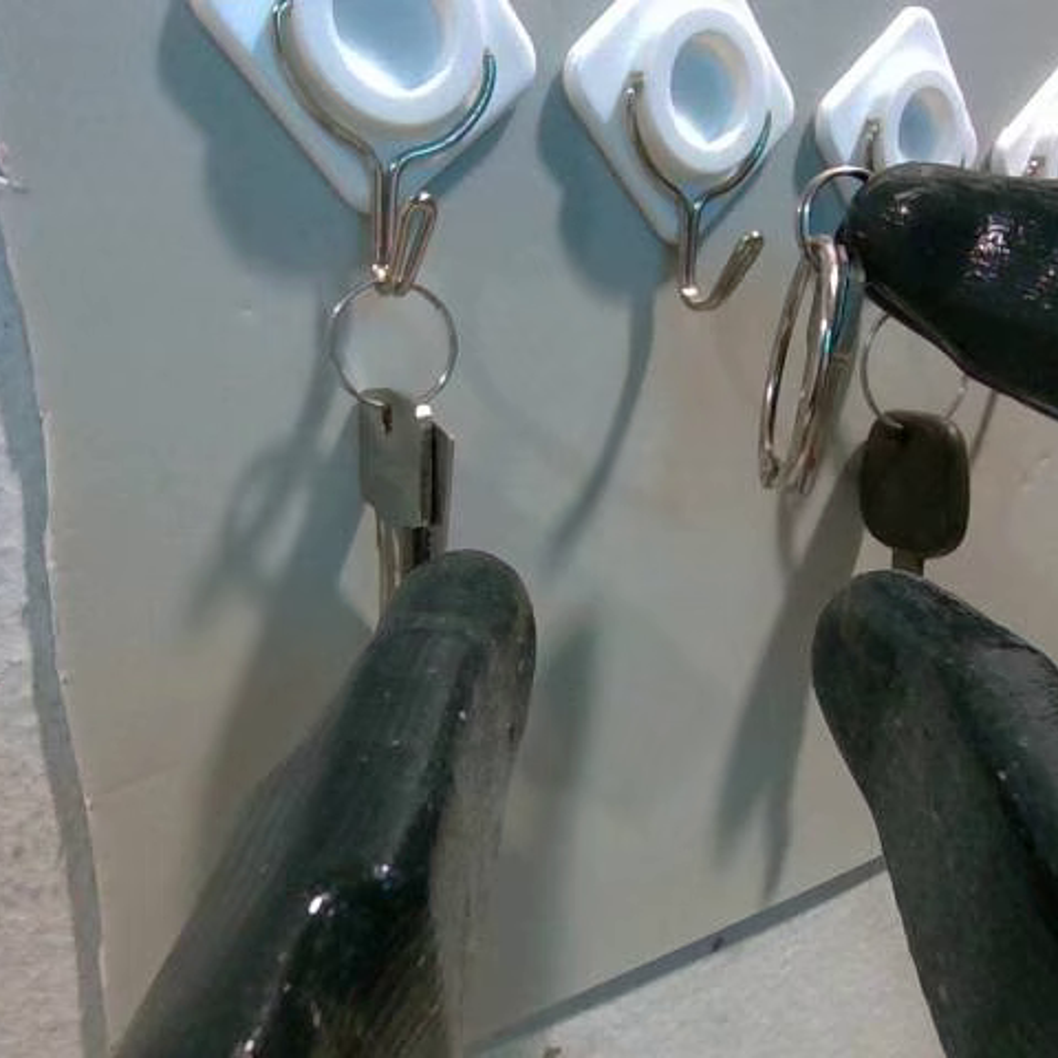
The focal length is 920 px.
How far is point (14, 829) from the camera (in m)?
0.141
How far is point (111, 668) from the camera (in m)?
0.140
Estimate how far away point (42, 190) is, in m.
0.121
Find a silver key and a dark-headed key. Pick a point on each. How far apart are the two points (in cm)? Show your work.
Silver key: at (406, 450), depth ≈ 13.5 cm
Dark-headed key: at (915, 474), depth ≈ 20.4 cm
Difference in the image plane ≈ 9.8 cm
Depth difference = 20.4 - 13.5 = 6.9 cm
Total distance = √(difference in the image plane² + depth difference²) = √(9.8² + 6.9²) = 12.0 cm
